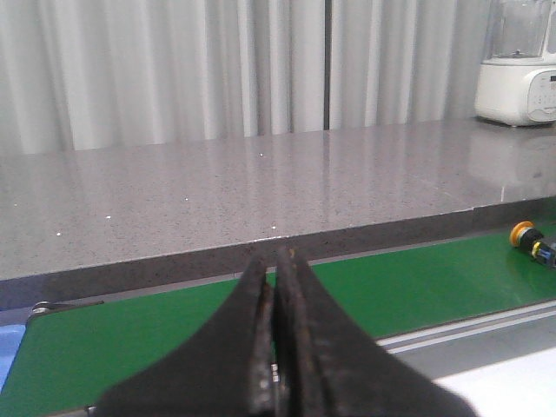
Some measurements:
distance from camera to the surface at (255, 79) ... 47 in.
distance camera to the surface at (115, 86) ... 43 in.
greater camera distance (the surface at (339, 248), the surface at (66, 36)) ... The surface at (66, 36).
the surface at (512, 314) depth ... 17 in.
the surface at (500, 61) observed depth ... 49 in.
straight-line distance the surface at (255, 79) to the surface at (512, 314) ... 36 in.
